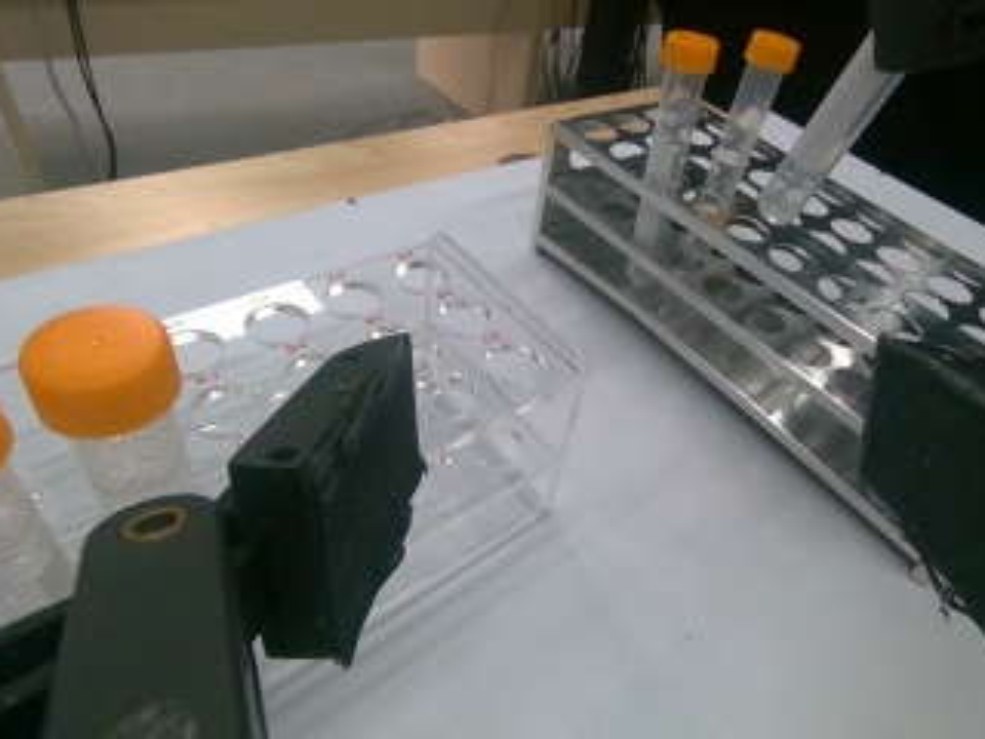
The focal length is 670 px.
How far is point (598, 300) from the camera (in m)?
0.343
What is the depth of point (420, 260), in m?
0.222
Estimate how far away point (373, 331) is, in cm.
19.6
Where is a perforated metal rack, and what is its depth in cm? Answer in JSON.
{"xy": [752, 334], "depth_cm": 26.9}
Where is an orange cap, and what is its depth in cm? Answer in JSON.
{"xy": [100, 364], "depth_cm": 10.2}
